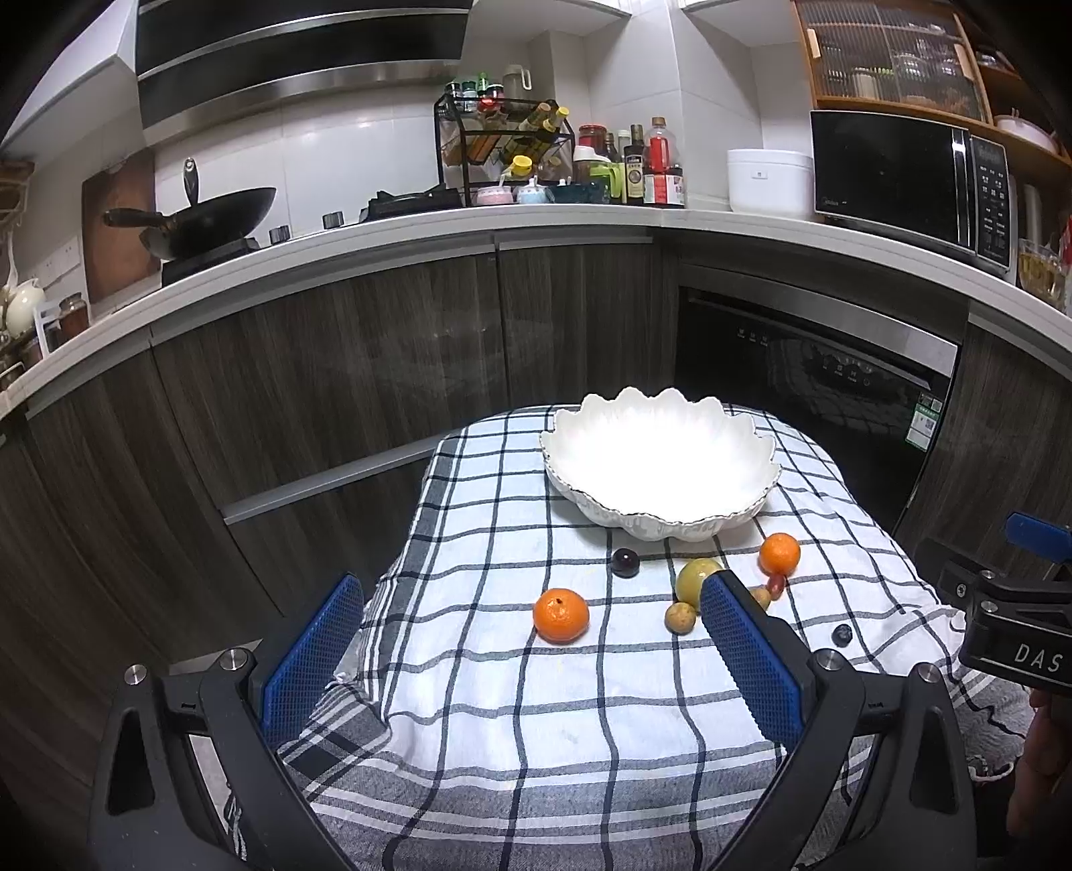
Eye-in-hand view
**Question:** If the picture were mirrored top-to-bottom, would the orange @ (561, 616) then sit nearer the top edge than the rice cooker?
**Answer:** yes

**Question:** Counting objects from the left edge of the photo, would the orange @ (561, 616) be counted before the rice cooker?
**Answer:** yes

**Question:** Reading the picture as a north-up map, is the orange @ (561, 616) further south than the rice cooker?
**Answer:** yes

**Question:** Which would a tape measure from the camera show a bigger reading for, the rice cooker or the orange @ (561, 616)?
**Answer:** the rice cooker

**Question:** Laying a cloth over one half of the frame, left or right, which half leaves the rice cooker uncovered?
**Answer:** left

